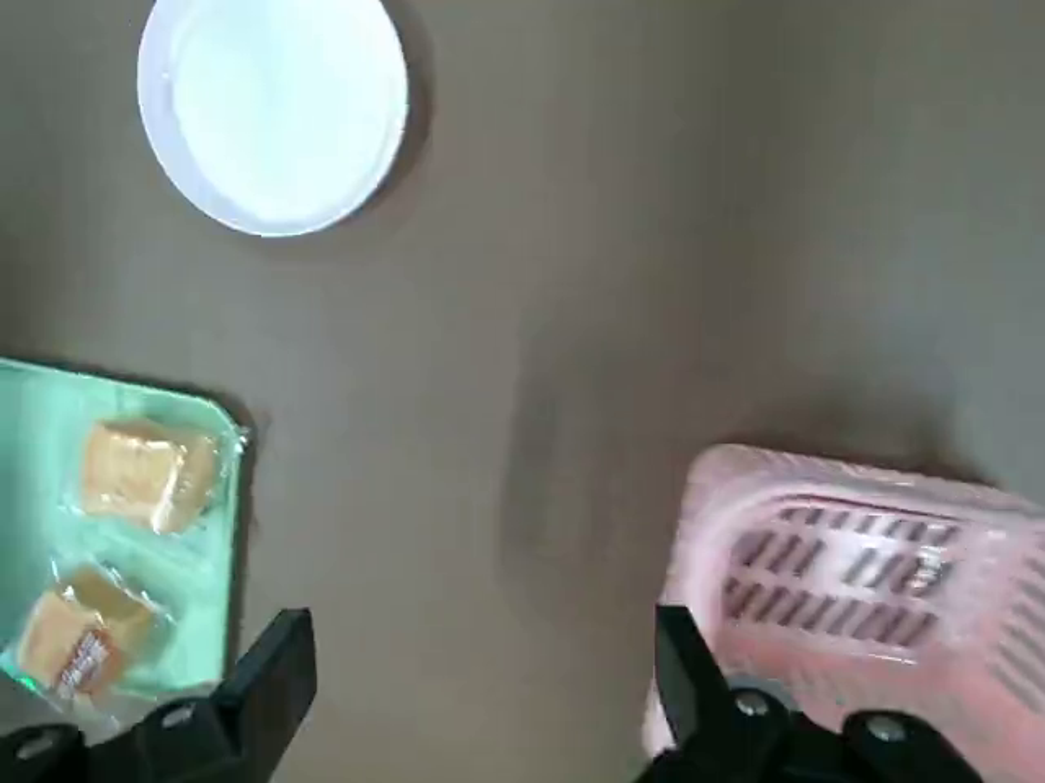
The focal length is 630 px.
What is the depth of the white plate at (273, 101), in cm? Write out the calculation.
True span ≈ 18.3 cm
Edge pixels: (142, 118), (405, 118)
Span in the image = 405 - 142 = 263 px
Distance from the camera = focal length · true span / span in the image = 630 · 18.3 / 263 = 43.8 cm
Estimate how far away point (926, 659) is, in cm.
46.6
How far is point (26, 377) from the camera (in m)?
0.488
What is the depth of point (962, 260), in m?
0.410
